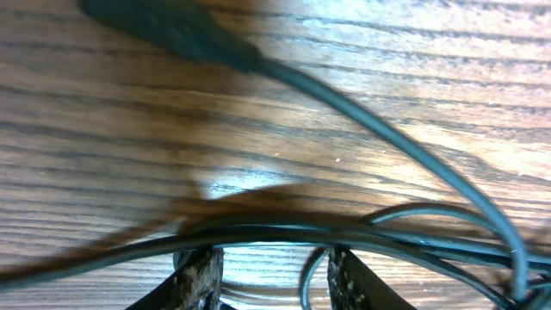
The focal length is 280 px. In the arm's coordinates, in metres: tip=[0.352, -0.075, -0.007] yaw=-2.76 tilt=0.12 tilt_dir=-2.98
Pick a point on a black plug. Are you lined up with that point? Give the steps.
Black plug: pixel (173, 22)
Going straight down, the gripper lands at: (272, 247)
Offset right in the picture ≈ -0.023 m
Offset up in the picture ≈ 0.072 m
Picture right, in the arm's axes = (cos(yaw), sin(yaw)) = (cos(-2.76), sin(-2.76)) = (-0.928, -0.372)
Picture up, in the arm's axes = (-sin(yaw), cos(yaw)) = (0.372, -0.928)
Move = offset right × picture right + offset up × picture up = -0.023 × (-0.928, -0.372) + 0.072 × (0.372, -0.928) = (0.048, -0.058) m
Goal = tip + move = (0.352, -0.075) + (0.048, -0.058) = (0.400, -0.133) m
Distance to move = √(0.048² + (-0.058)²) = 0.075 m
Lined up (within 0.02 m)? 0.075 ≥ 0.02, so no
